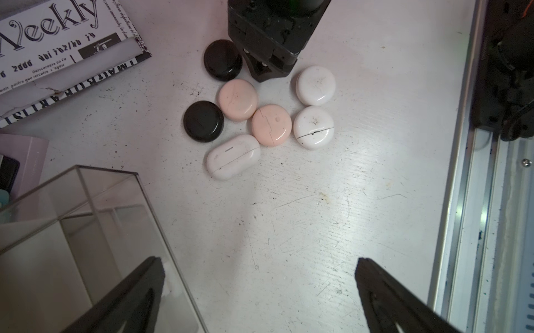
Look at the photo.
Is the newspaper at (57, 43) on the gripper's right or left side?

Left, as far as I can tell.

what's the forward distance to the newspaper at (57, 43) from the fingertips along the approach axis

Estimated 17.1 centimetres.

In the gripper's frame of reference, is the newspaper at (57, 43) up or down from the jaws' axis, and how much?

Go 10.6 centimetres up.

